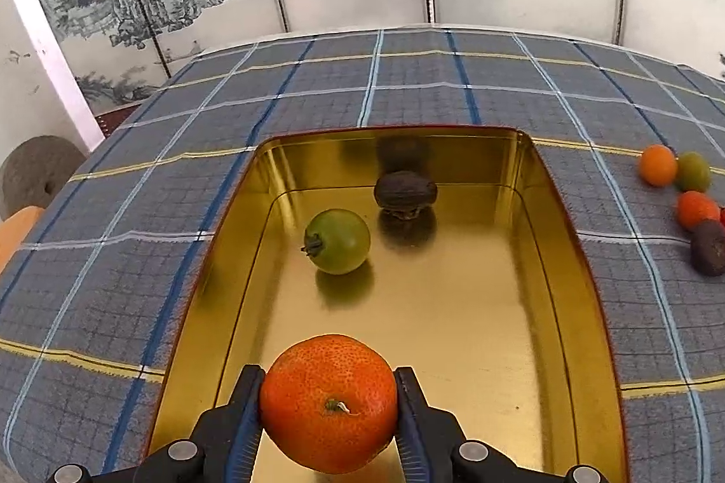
Query: Moving your eyes upward from the bottom of the picture, which do you hit first: the dark fruit at column 399, row 192 or the orange fruit at column 329, row 393? Format: JSON
Result: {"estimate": "the orange fruit"}
Query: Reading the image from its top edge downward, does the orange fruit at column 329, row 393 come after the dark fruit at column 399, row 192? Format: JSON
Result: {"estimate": "yes"}
Query: Suppose the orange fruit at column 329, row 393 and the dark fruit at column 399, row 192 were aligned directly in front of the lens, one behind the other. Which would hide the other, the orange fruit at column 329, row 393 or the dark fruit at column 399, row 192? Format: JSON
Result: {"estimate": "the orange fruit"}
